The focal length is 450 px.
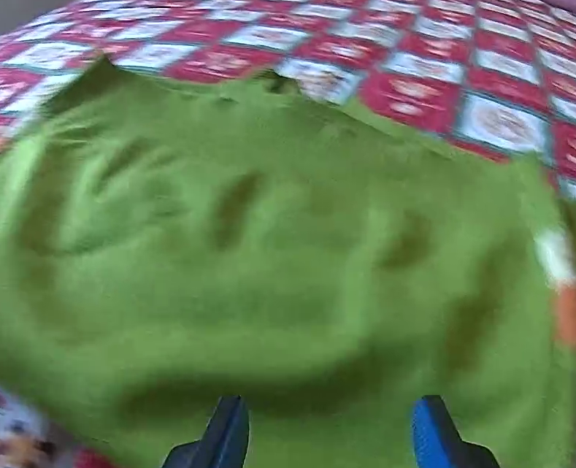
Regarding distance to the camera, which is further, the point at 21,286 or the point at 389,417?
the point at 21,286

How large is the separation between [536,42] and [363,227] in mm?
597

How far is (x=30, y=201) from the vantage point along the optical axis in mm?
243

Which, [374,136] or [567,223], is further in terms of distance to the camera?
[374,136]

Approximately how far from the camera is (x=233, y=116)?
0.321 m

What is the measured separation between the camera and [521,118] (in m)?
0.375

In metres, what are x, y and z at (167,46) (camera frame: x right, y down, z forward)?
(-0.144, -0.224, 0.488)

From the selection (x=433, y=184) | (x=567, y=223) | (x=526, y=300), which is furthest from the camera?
(x=433, y=184)

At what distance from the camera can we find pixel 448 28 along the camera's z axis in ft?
1.922

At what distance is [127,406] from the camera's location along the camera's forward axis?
0.489ft

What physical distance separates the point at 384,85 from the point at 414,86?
0.097 feet

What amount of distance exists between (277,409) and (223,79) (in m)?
0.337

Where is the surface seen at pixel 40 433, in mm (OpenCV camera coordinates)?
(-109, 81, 158)

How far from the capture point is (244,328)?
0.172 m

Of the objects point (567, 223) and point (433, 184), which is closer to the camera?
point (567, 223)

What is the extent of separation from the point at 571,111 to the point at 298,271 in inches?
15.62

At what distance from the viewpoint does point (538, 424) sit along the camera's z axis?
0.128 metres

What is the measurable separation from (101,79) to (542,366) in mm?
390

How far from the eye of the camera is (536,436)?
0.124 meters

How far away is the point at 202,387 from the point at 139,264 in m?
0.076

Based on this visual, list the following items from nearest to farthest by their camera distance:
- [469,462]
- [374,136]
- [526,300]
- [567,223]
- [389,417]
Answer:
[469,462] < [389,417] < [526,300] < [567,223] < [374,136]

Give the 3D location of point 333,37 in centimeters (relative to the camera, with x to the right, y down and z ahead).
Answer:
(5.1, -24.2, 51.2)

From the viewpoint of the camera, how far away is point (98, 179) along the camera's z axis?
259 millimetres
